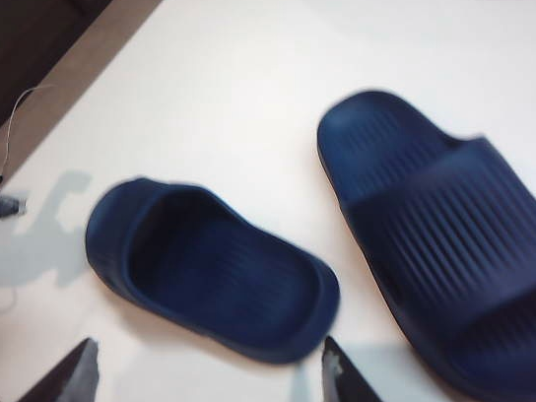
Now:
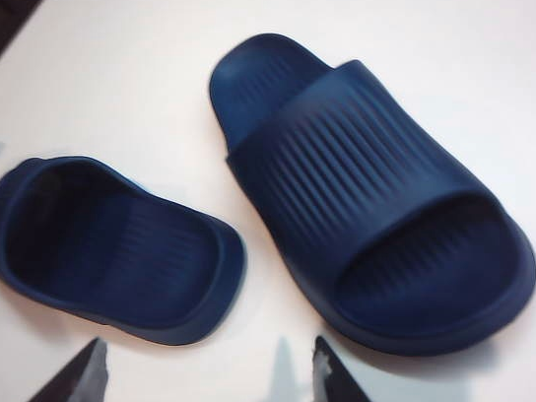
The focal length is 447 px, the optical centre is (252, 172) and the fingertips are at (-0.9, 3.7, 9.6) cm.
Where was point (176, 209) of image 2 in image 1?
[279, 243]
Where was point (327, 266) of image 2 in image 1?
[445, 323]
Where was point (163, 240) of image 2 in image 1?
[264, 270]
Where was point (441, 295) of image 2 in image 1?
out of view
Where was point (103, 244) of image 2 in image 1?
[205, 264]
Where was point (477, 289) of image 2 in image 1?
out of view
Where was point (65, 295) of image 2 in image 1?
[169, 304]
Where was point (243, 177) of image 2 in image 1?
[362, 230]
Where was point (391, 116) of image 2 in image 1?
[519, 195]
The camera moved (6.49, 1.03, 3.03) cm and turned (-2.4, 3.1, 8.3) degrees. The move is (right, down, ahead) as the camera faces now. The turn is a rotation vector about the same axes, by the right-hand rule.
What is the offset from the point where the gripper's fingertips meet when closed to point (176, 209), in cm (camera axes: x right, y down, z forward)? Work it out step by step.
In image 1: (279, 243)
Lens distortion: small
Corrected for the turn = (279, 243) rotated by (2.4, -3.1, -8.3) degrees = (263, 221)
Parallax in x = 263 − 176 = 87 px
Pixels from centre = 263 − 252 = 11 px
Depth = (focal length × move right − pixels from centre × move ahead) / parallax = (447 × 6.49 − 11 × 3.03) / 87 = (2901.03 − 33.33) / 87 = 2867.7 / 87 = 33.0 cm
Right of the camera = (x − centre x) × depth / focal length = (176 − 252) × 33.0 / 447 = -5.6 cm
Down from the camera = (y − centre y) × depth / focal length = (209 − 172) × 33.0 / 447 = 2.7 cm
Offset = (right, down, depth) − fingertips = (-5.6, 2.7, 33.0) − (-0.9, 3.7, 9.6) = (-4.7, -1.0, 23.4) cm
Between the fingers? no
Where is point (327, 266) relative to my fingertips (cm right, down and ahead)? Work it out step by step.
In image 1: (445, 323)
Lens distortion: small
Corrected for the turn = (445, 323) rotated by (2.4, -3.1, -8.3) degrees = (433, 273)
Parallax in x = 433 − 327 = 106 px
Pixels from centre = 433 − 252 = 181 px
Depth = (focal length × move right − pixels from centre × move ahead) / parallax = (447 × 6.49 − 181 × 3.03) / 106 = (2901.03 − 548.43) / 106 = 2352.6 / 106 = 22.2 cm
Right of the camera = (x − centre x) × depth / focal length = (327 − 252) × 22.2 / 447 = 3.7 cm
Down from the camera = (y − centre y) × depth / focal length = (266 − 172) × 22.2 / 447 = 4.7 cm
Offset = (right, down, depth) − fingertips = (3.7, 4.7, 22.2) − (-0.9, 3.7, 9.6) = (4.6, 1.0, 12.6) cm
Between the fingers? no
